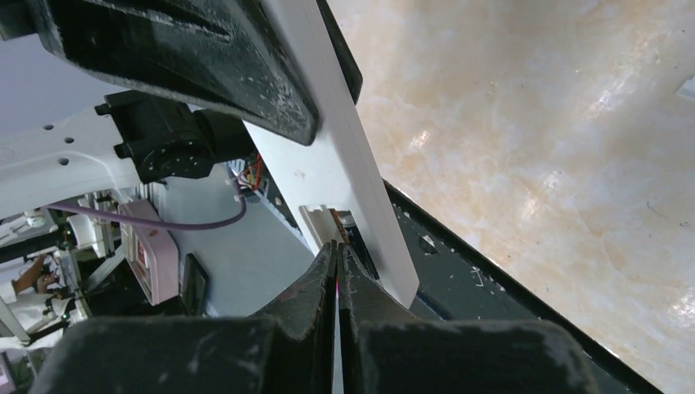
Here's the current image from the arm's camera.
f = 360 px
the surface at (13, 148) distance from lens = 27.9 cm
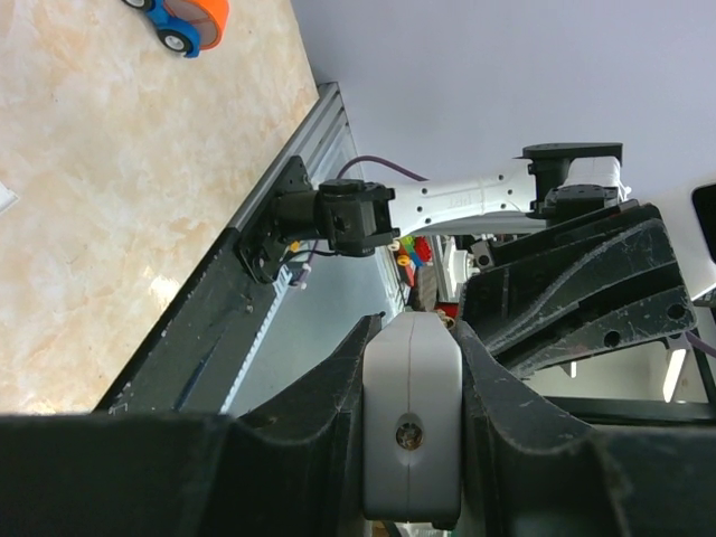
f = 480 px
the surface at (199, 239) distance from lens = 49.8 cm
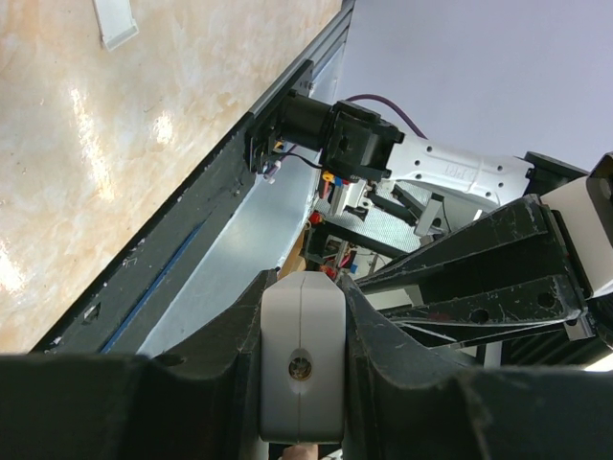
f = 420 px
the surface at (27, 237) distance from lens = 21.7 cm
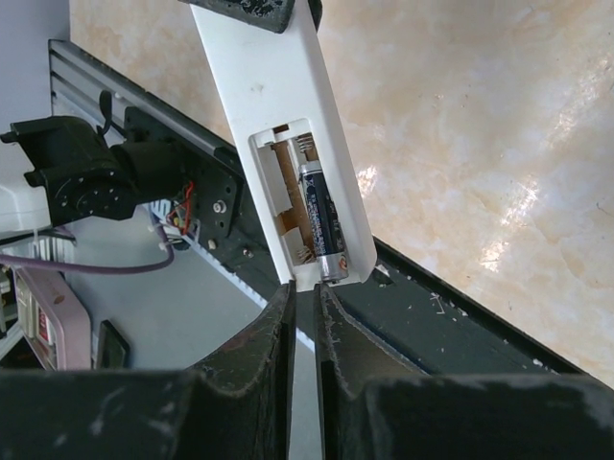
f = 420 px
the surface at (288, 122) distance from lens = 14.0 cm
